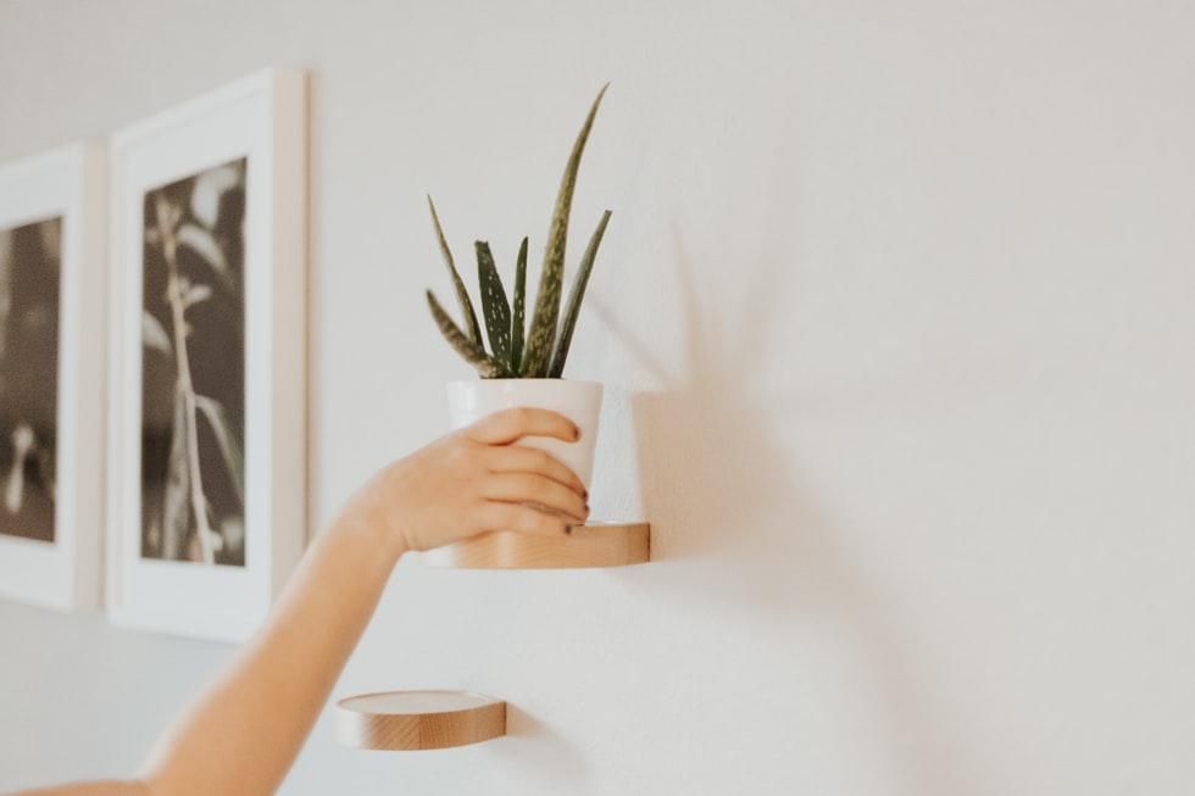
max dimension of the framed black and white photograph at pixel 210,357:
45 centimeters
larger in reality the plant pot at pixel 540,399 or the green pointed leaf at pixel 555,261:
the green pointed leaf
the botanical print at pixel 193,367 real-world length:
32 centimeters
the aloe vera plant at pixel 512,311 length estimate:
19 centimeters
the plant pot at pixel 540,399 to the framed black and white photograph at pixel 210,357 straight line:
53 centimeters
